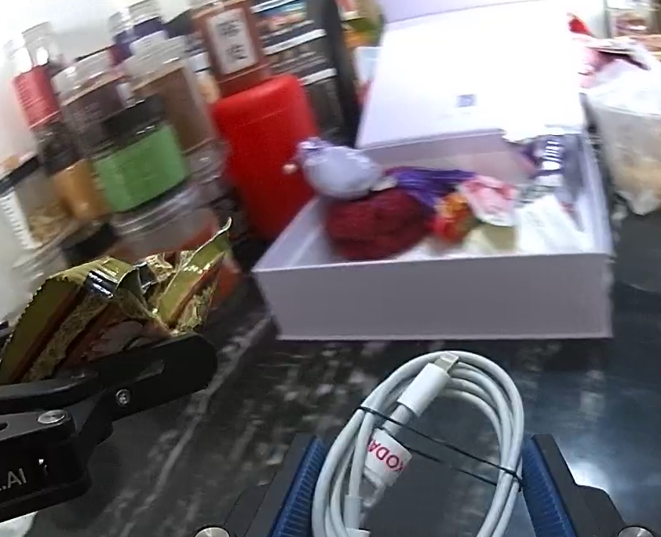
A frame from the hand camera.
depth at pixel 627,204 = 0.355 m.
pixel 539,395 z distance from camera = 0.229 m.
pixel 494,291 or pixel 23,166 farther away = Pixel 23,166.
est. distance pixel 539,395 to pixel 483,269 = 0.075 m.
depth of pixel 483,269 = 0.253 m.
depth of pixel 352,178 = 0.384 m.
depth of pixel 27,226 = 0.407 m.
